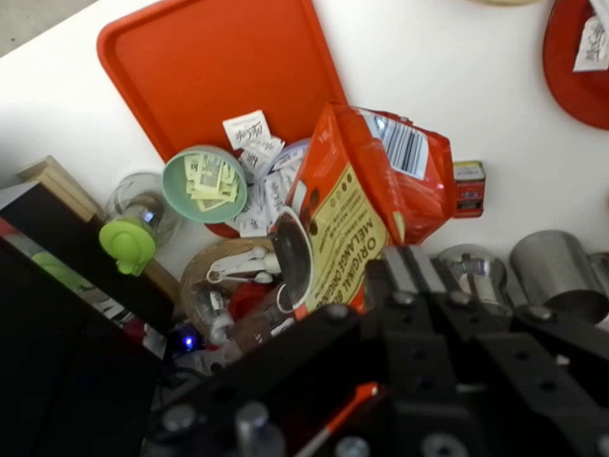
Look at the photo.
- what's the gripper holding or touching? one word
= Bag
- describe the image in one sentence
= A wrist camera looks down at a white table where a gripper is at a red coffee bag, with an orange-red tray, a small bowl of packets, metal containers and a basket of items around it.
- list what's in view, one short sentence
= An orange-red tray, a red bag, a pale green bowl of yellow packets, white packets, a lime-green-lidded container, a basket of items, a small red box, metal containers and part of a red plate.
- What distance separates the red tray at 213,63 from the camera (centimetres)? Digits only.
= 59.9
